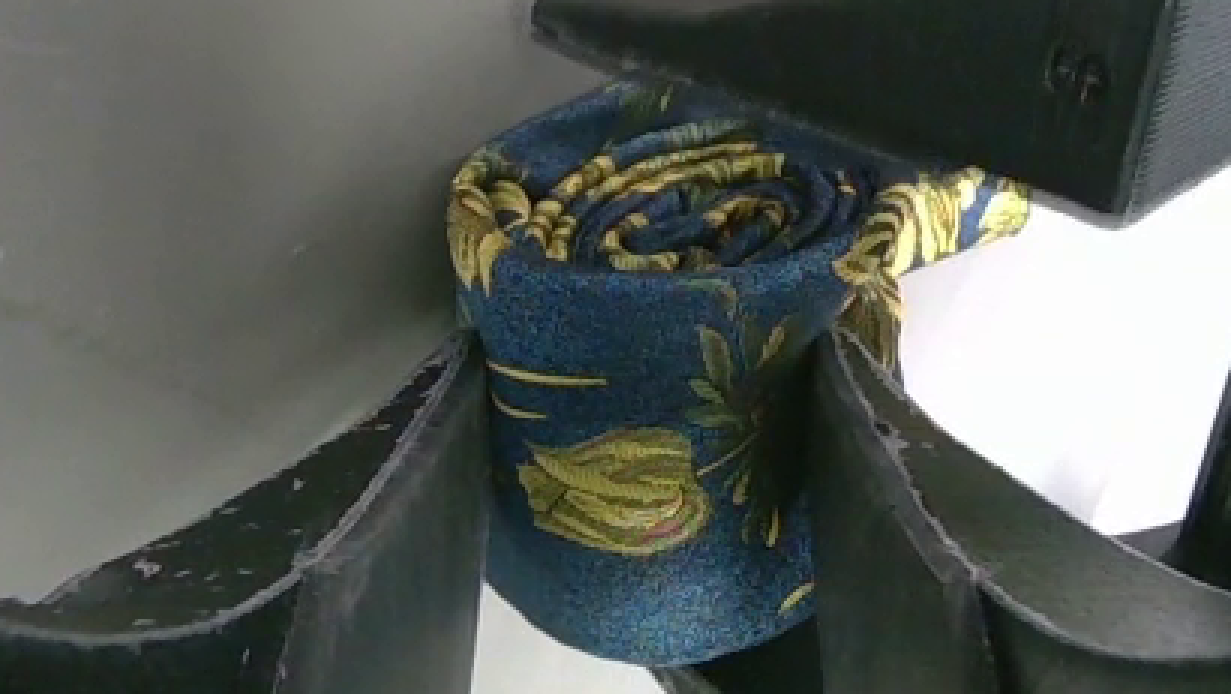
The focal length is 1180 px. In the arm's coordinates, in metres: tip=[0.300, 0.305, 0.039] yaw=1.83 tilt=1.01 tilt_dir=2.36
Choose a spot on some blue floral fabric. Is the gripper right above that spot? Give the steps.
Blue floral fabric: pixel (650, 178)
Where the gripper would land: (494, 284)
Gap right in the picture ≈ 0.006 m
Gap up in the picture ≈ 0.020 m
Picture right, in the arm's axes = (cos(yaw), sin(yaw)) = (cos(1.83), sin(1.83)) = (-0.256, 0.967)
Picture up, in the arm's axes = (-sin(yaw), cos(yaw)) = (-0.967, -0.256)
Move = gap right × picture right + gap up × picture up = 0.006 × (-0.256, 0.967) + 0.020 × (-0.967, -0.256) = (-0.021, 0.001) m
Target = tip + move = (0.300, 0.305) + (-0.021, 0.001) = (0.279, 0.306) m
Distance to move = √((-0.021)² + 0.001²) = 0.021 m
Lined up (within 0.02 m)? 0.021 ≥ 0.02, so no
